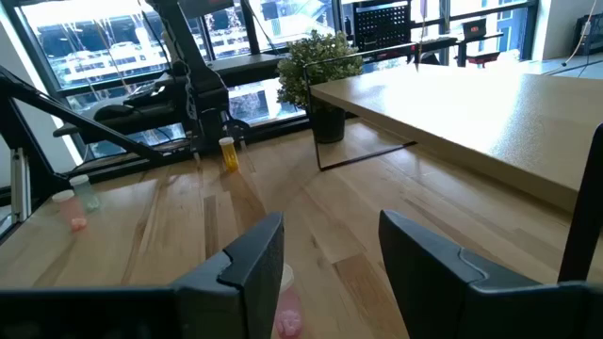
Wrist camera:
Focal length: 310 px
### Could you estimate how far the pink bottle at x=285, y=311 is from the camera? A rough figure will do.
28cm or so.

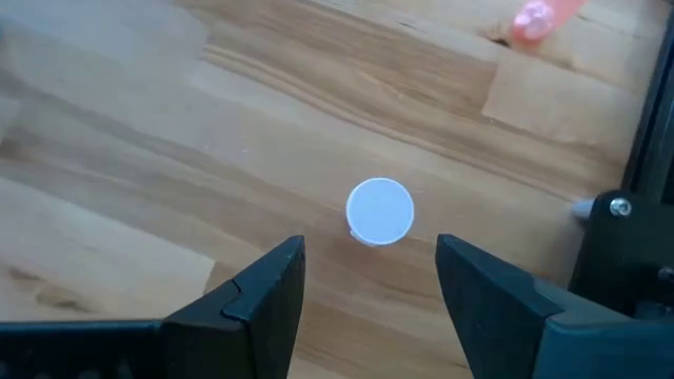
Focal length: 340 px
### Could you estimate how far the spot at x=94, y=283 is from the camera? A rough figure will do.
19cm or so.

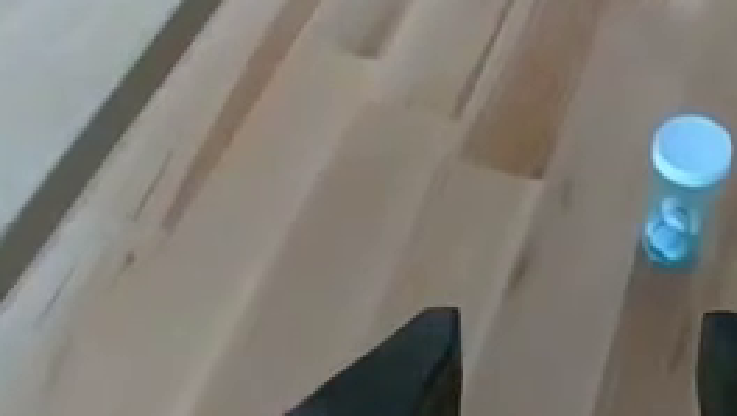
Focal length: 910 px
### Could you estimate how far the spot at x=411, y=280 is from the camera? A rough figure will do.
35cm or so.

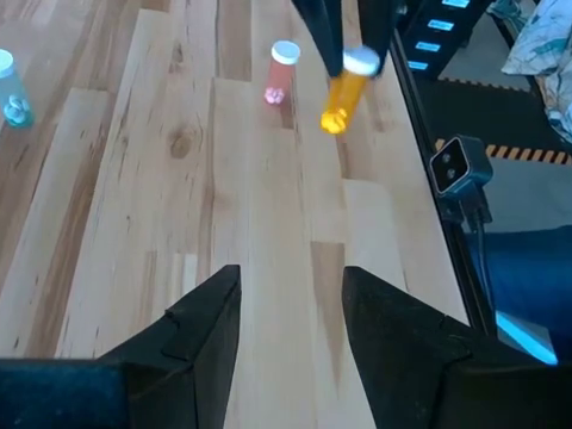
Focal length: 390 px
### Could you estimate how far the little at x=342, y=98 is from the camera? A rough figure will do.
30cm or so.

